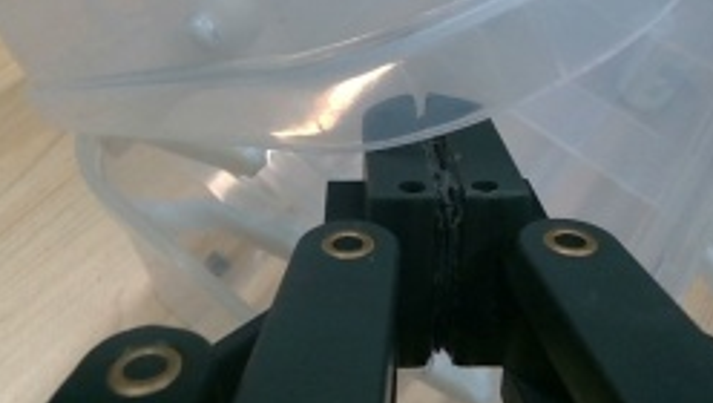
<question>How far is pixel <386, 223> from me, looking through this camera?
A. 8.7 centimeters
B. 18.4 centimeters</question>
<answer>A</answer>
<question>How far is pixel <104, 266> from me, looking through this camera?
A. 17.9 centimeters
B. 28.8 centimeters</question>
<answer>B</answer>
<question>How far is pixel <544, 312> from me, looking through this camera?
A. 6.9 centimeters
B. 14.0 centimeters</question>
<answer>A</answer>
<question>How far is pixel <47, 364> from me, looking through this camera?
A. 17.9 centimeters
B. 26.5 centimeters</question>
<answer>B</answer>
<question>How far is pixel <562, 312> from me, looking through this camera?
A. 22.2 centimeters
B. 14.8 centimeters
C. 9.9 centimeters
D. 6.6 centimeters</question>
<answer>D</answer>
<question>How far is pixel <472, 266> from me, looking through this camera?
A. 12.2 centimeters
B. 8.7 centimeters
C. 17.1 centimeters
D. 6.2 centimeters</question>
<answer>B</answer>
